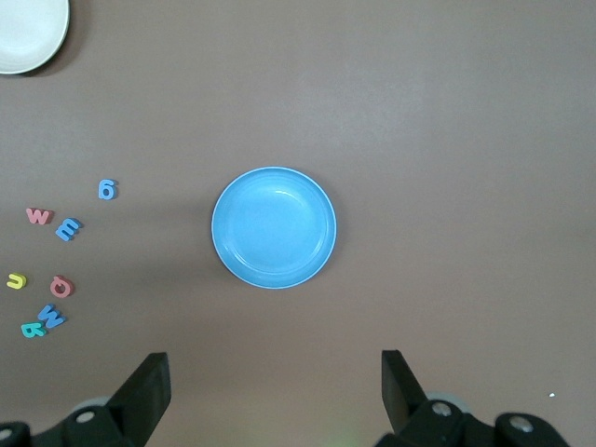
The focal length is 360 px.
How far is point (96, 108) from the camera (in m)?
0.56
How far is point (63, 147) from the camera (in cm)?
56.5
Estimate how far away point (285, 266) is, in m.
0.60
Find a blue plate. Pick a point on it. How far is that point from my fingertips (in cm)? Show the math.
Where the fingertips would meet: pixel (276, 356), depth ≈ 16.4 cm
Blue plate: pixel (274, 227), depth ≈ 59.0 cm
Forward = object depth − fingertip depth = 59.0 − 16.4 = 42.6 cm
Right of the fingertips ≈ -3.1 cm
Down from the fingertips ≈ -5.5 cm
Distance = √(forward² + right² + down²) = √(42.6² + (-3.1)² + (-5.5)²) = 43.1 cm
